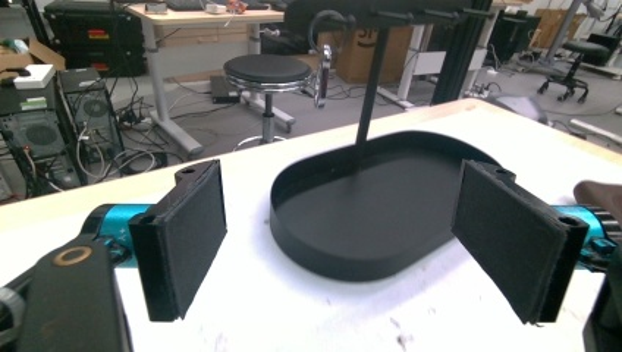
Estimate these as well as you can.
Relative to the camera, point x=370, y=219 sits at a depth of 13 inches.
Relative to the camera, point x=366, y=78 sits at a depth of 107 inches.
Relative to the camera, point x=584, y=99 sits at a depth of 117 inches.
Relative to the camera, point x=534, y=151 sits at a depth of 20 inches.
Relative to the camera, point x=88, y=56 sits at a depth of 79 inches.
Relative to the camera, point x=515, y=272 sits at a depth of 3 inches.
